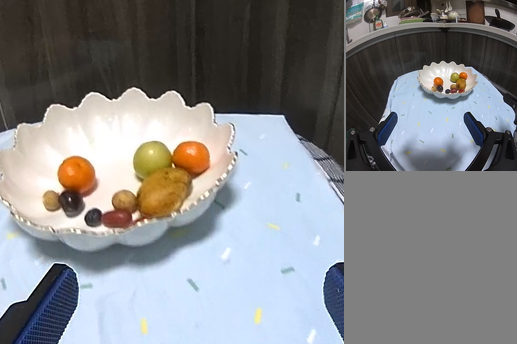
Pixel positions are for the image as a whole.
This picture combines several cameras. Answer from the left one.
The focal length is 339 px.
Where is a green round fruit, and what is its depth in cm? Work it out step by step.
Location: (152, 159)
Edge pixels: (133, 166), (168, 149)
Apparent size = √((168 - 133)² + (166 - 149)²) = 39 px
Real size ≈ 4.7 cm
Distance from the camera = focal length · real size / apparent size = 339 · 4.7 / 39 = 40.9 cm
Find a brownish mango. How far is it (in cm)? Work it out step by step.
Location: (164, 190)
Edge pixels: (138, 192), (190, 192)
Apparent size = 190 - 138 = 52 px
Real size ≈ 5.7 cm
Distance from the camera = focal length · real size / apparent size = 339 · 5.7 / 52 = 37.2 cm
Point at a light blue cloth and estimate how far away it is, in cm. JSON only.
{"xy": [196, 321], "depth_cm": 26.5}
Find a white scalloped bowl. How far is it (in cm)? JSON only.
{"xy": [108, 129], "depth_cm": 47.3}
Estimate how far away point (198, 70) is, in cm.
76.3
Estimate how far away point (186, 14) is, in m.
0.686
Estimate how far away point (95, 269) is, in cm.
31.0
